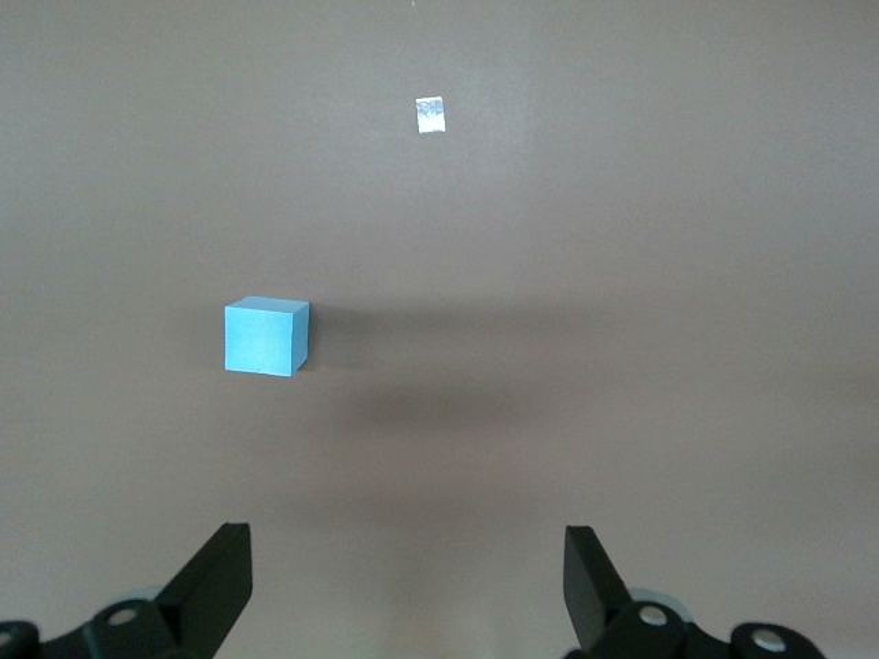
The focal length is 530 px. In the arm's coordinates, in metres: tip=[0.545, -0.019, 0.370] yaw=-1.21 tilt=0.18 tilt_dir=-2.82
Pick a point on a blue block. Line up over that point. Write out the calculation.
Blue block: pixel (267, 328)
Going straight down, the gripper lands at: (435, 298)
Error right in the image ~ -0.150 m
Error up in the image ~ -0.013 m
Image right, in the arm's axes = (cos(yaw), sin(yaw)) = (cos(-1.21), sin(-1.21)) = (0.353, -0.936)
Image up, in the arm's axes = (-sin(yaw), cos(yaw)) = (0.936, 0.353)
Move = error right * image right + error up * image up = -0.150 * (0.353, -0.936) + (-0.013) * (0.936, 0.353) = (-0.065, 0.136) m
Target = tip + move = (0.545, -0.019) + (-0.065, 0.136) = (0.480, 0.117) m
Length of the move = sqrt((-0.065)**2 + 0.136**2) = 0.151 m
Lined up before moving (within 0.02 m)? 0.151 >= 0.02, so no
